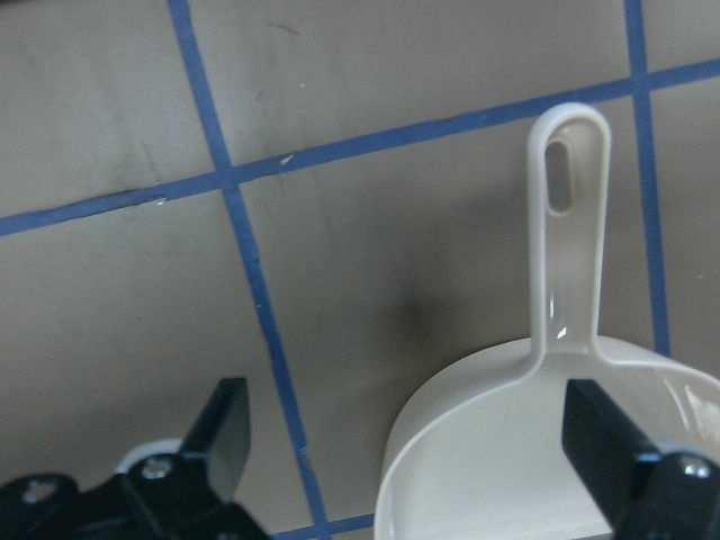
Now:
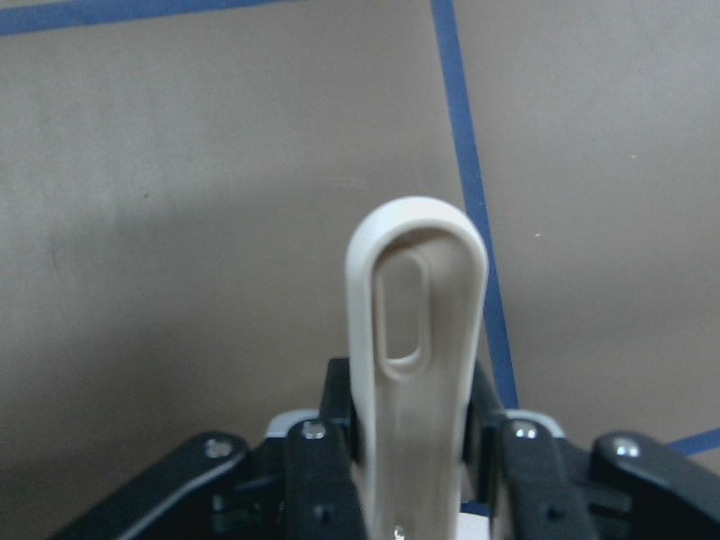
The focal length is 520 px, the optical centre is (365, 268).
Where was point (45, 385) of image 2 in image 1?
[367, 385]
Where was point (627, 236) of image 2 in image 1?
out of view
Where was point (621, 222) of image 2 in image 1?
out of view
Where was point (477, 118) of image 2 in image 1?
[664, 194]
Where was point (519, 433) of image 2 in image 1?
on the gripper
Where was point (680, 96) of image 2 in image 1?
out of view
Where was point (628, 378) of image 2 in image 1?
out of view
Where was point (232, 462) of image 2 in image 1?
on the gripper
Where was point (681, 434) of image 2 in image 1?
out of view
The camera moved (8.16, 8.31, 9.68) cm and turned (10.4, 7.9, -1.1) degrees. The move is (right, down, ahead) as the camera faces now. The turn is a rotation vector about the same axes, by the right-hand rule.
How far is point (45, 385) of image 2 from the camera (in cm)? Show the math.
Match in image 1: (367, 385)
Lens distortion: small
Without the rotation = (367, 385) rotated by (-10.4, -7.9, 1.1) degrees = (289, 491)
Parallax in x = 289 − 45 = 244 px
Pixels from centre = 289 − 365 = -76 px
Depth = (focal length × move right − pixels from centre × move ahead) ÷ parallax = (520 × 8.16 − (-76) × 9.68) ÷ 244 = (4243.2 − (-735.68)) ÷ 244 = 4978.88 ÷ 244 = 20.4 cm
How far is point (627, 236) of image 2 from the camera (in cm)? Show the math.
Match in image 1: out of view, so can't triangulate
Depth by eye ≈ 24.2 cm
